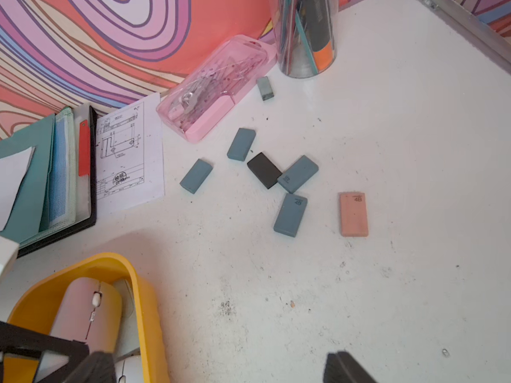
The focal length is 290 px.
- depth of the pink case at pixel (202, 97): 460mm
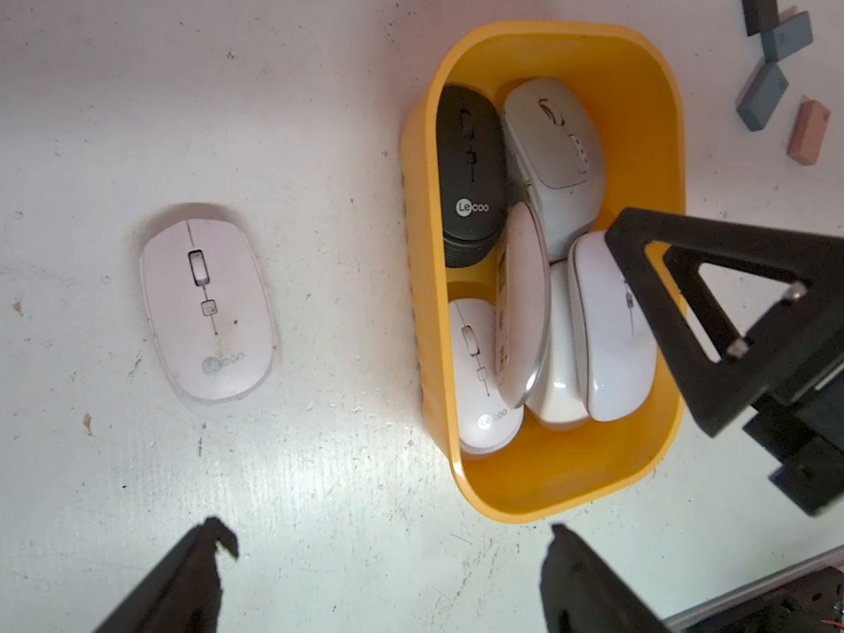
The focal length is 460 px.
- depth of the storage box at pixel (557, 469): 287mm
